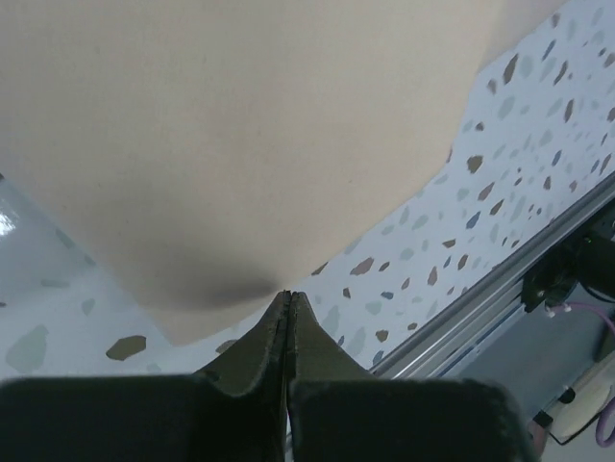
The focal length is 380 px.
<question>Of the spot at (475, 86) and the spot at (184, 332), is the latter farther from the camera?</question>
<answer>No</answer>
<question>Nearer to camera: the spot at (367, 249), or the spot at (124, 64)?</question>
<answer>The spot at (124, 64) is in front.</answer>
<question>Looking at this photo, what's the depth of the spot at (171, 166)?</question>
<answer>It's 171 millimeters away.</answer>
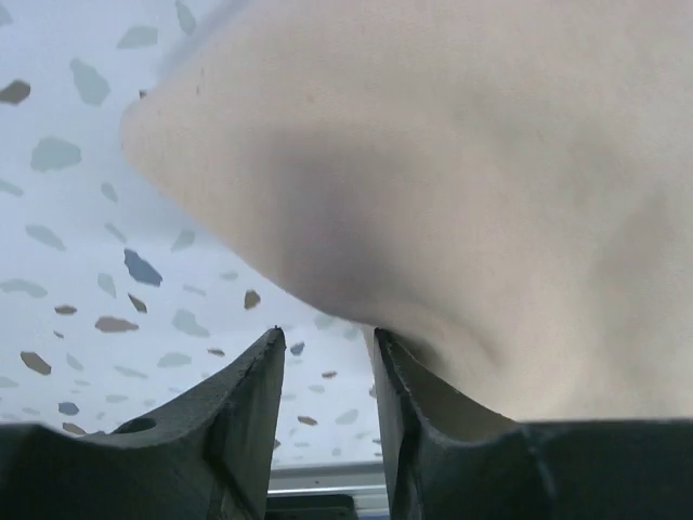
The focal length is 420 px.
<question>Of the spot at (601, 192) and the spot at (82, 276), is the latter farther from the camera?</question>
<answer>Yes</answer>
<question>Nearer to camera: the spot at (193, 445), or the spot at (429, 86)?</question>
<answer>The spot at (193, 445) is in front.</answer>
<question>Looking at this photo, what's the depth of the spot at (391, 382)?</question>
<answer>It's 104 millimeters away.</answer>
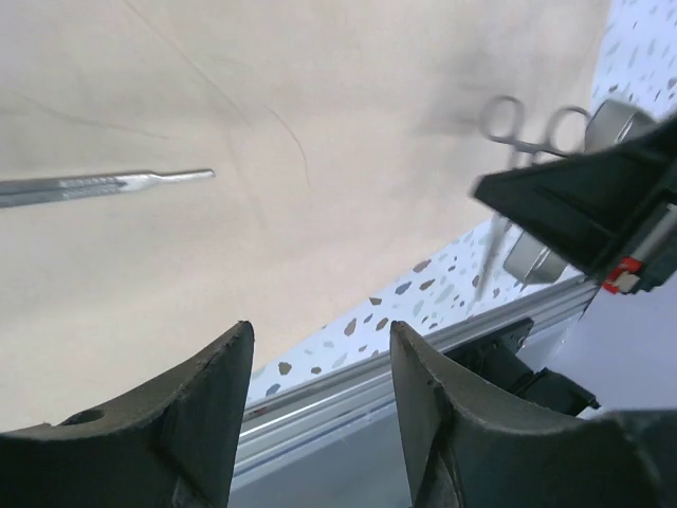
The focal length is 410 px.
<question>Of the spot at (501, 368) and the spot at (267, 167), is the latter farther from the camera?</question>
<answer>No</answer>
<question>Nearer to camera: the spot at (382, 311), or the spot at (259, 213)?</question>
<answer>The spot at (259, 213) is in front.</answer>
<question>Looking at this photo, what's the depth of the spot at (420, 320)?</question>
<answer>It's 433 millimeters away.</answer>
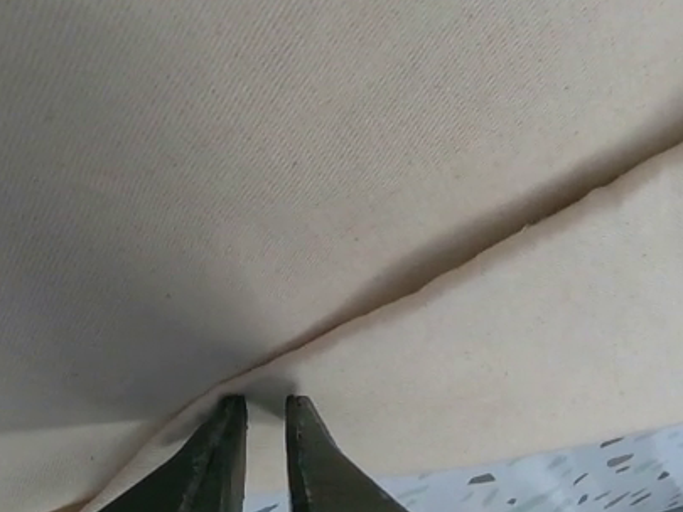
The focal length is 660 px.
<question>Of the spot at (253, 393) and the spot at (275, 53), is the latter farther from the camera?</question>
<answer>No</answer>
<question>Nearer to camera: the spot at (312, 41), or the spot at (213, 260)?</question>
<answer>The spot at (312, 41) is in front.</answer>
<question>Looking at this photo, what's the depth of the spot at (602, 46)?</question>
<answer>It's 113 millimeters away.</answer>
